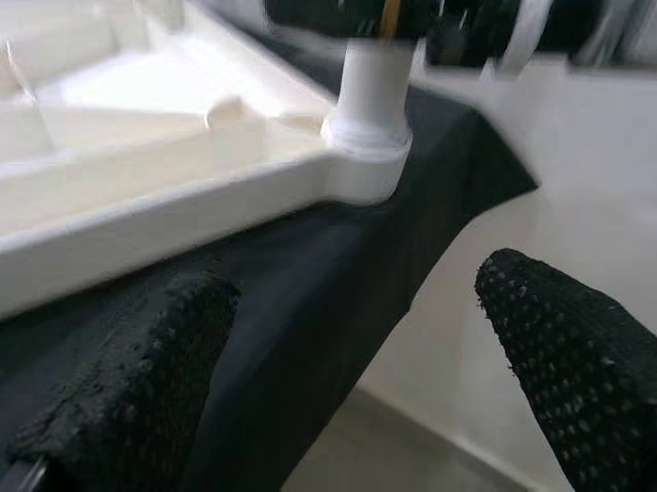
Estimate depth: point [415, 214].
0.312 m
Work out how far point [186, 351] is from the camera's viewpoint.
0.073 m
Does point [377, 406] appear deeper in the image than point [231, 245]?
yep
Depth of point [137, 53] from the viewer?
0.371 m
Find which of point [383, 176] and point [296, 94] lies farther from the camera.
point [296, 94]
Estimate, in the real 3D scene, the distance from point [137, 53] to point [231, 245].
0.248 m
